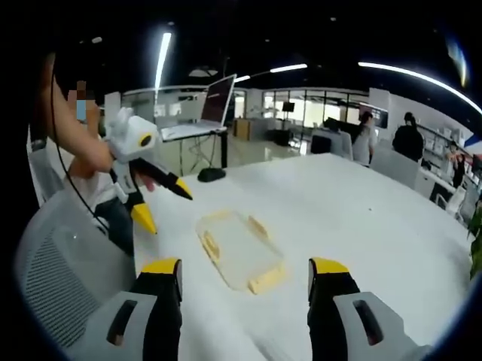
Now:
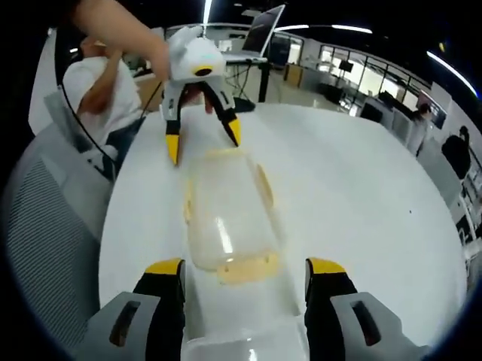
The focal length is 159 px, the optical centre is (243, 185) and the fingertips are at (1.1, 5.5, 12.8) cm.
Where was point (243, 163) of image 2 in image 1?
[235, 218]
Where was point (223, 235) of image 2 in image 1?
[243, 264]
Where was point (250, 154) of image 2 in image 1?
[237, 211]
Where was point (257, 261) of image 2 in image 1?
[273, 272]
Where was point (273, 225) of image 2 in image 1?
[273, 250]
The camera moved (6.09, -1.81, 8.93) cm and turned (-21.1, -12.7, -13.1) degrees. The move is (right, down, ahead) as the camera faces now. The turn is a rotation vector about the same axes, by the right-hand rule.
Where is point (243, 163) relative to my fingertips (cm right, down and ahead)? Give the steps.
Match in image 1: (235, 218)
Lens distortion: small
Corrected for the turn = (235, 218) rotated by (21.1, 12.7, 13.1) degrees = (270, 160)
Shift in x = 270 - 243 = 27 px
Pixels from centre = 270 - 243 = 27 px
Depth = (focal length * move right - pixels from centre * move ahead) / shift = (159 * 6.09 - 27 * 8.93) / 27 = (968.31 - 241.11) / 27 = 727.2 / 27 = 26.9 cm
Right of the camera = (x - centre x) * depth / focal length = (243 - 243) * 26.9 / 159 = 0.0 cm
Down from the camera = (y - centre y) * depth / focal length = (163 - 185) * 26.9 / 159 = -3.7 cm
Offset = (right, down, depth) - fingertips = (0.0, -3.7, 26.9) - (1.1, 5.5, 12.8) = (-1.1, -9.2, 14.1) cm
Between the fingers? no
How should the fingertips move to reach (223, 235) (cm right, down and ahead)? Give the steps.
Match in image 1: (243, 264)
Lens distortion: small
Corrected for the turn = (243, 264) rotated by (21.1, 12.7, 13.1) degrees = (267, 203)
Shift in x = 267 - 223 = 44 px
Pixels from centre = 267 - 243 = 24 px
Depth = (focal length * move right - pixels from centre * move ahead) / shift = (159 * 6.09 - 24 * 8.93) / 44 = (968.31 - 214.32) / 44 = 753.99 / 44 = 17.1 cm
Right of the camera ≈ -2.3 cm
Down from the camera ≈ 5.6 cm
Offset = (right, down, depth) - fingertips = (-2.3, 5.6, 17.1) - (1.1, 5.5, 12.8) = (-3.4, 0.1, 4.3) cm
Between the fingers? no
